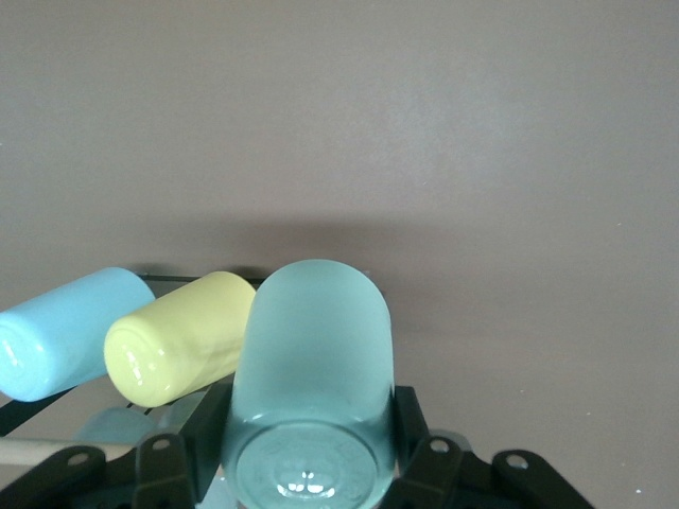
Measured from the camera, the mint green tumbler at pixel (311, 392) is 12.7cm away.
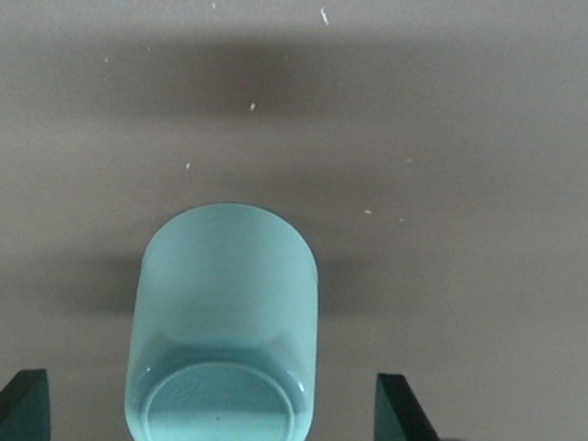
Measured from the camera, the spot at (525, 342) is 26.4cm away.
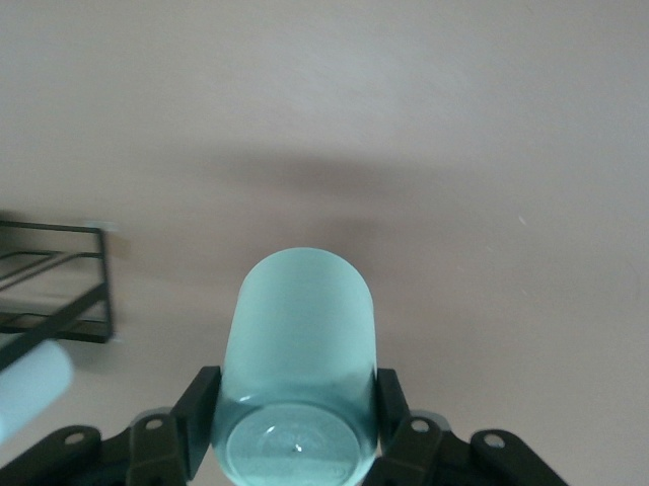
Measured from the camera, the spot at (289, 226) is 40.1cm away.
